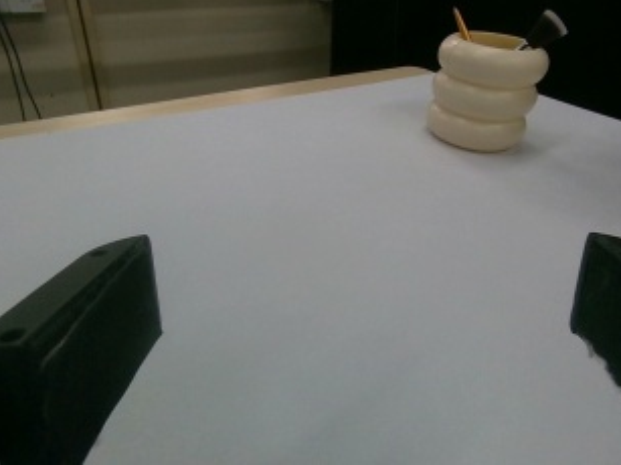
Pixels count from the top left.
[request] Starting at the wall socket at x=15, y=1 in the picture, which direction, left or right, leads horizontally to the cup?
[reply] Right
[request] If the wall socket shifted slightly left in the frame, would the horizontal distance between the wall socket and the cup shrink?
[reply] No
